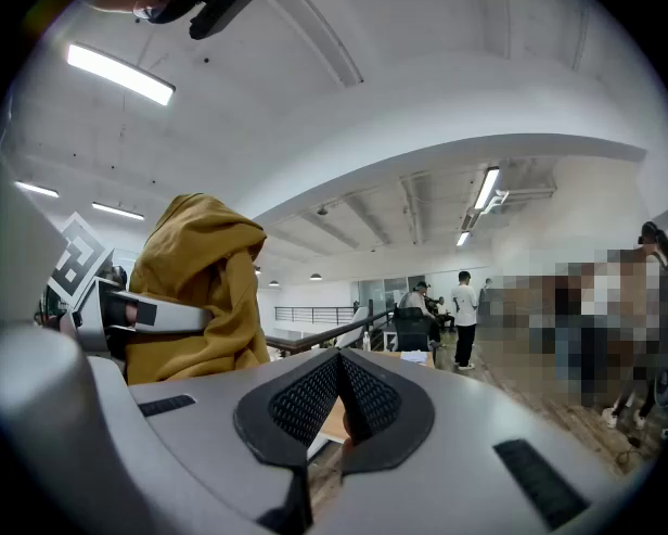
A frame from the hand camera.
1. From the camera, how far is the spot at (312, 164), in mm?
About 1219 millimetres
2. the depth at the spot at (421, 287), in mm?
About 3276 millimetres
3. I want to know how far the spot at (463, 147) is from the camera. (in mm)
About 688 millimetres
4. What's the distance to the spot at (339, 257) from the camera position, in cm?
About 669 centimetres
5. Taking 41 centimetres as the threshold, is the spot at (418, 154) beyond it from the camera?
Yes
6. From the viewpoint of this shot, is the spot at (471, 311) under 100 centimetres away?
No
